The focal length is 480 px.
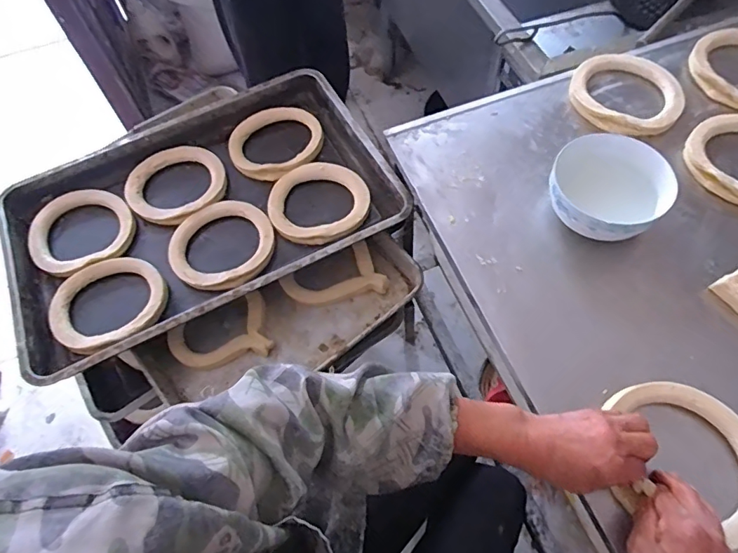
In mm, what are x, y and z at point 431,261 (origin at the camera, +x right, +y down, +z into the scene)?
(140, -34, 1072)

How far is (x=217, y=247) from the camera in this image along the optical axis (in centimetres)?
81.6

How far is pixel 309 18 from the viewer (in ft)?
4.532

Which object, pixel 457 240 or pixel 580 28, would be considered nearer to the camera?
pixel 457 240

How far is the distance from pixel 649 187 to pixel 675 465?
335 millimetres

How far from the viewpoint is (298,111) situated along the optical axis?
0.930 meters

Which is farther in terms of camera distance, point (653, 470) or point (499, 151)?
point (499, 151)

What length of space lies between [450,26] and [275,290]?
1.652m

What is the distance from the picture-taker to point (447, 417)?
453mm

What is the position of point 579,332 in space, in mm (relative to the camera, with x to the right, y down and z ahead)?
(262, 70, 598)

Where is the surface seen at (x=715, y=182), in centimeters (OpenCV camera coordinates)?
(49.3, -13.3, 68.5)

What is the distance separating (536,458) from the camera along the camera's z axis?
0.463 metres

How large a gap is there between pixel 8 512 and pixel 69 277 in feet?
2.085

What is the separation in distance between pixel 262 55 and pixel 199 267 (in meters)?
0.888

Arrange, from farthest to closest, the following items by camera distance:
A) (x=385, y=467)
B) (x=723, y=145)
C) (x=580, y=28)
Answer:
1. (x=580, y=28)
2. (x=723, y=145)
3. (x=385, y=467)

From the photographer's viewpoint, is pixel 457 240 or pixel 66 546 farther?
pixel 457 240

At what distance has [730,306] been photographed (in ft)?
1.960

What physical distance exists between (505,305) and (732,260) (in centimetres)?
31.2

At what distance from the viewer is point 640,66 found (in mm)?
816

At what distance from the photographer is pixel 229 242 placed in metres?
0.814

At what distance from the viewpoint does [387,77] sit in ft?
7.882

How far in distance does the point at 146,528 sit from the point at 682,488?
472 millimetres

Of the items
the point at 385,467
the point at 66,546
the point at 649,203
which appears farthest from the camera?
the point at 649,203
